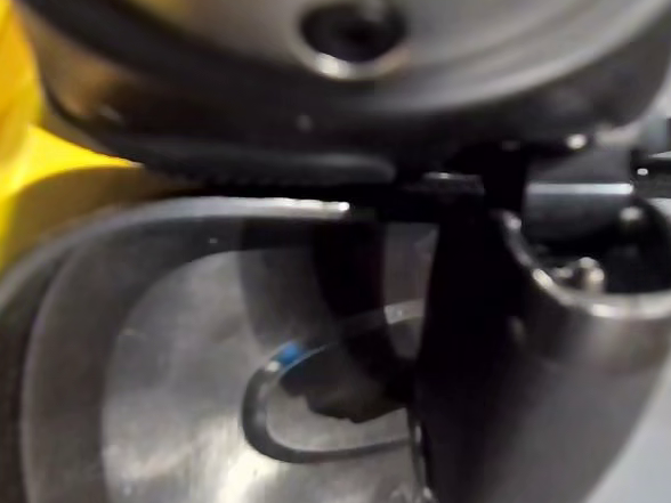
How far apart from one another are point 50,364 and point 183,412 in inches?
1.36

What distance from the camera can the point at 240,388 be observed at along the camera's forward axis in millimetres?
99

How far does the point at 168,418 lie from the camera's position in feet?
0.322

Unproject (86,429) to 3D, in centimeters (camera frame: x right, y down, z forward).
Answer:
(-6.6, 4.7, 9.2)

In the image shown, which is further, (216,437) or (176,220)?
(216,437)

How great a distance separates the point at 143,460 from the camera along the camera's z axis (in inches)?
3.87

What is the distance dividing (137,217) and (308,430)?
7.5cm

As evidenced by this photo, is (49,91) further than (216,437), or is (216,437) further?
(216,437)

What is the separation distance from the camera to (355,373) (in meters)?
0.097

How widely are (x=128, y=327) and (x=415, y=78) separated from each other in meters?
0.087

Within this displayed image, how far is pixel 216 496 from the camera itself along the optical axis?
101 mm

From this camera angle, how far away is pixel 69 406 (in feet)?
0.291

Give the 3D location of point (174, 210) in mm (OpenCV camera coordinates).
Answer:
(-30, -7, 65)

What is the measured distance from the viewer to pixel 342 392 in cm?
9.8

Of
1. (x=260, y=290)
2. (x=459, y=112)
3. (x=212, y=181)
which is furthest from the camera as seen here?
(x=260, y=290)

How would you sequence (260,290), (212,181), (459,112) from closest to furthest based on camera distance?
(459,112) → (212,181) → (260,290)

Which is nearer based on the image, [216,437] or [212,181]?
[212,181]

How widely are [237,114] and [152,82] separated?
11 mm

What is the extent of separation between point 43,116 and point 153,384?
0.071 meters

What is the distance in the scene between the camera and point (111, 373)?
0.299ft

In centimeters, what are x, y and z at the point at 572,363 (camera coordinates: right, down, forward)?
(3.0, 1.4, 4.2)

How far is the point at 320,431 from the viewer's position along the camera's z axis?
100 mm

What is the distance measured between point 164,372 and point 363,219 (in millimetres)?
70
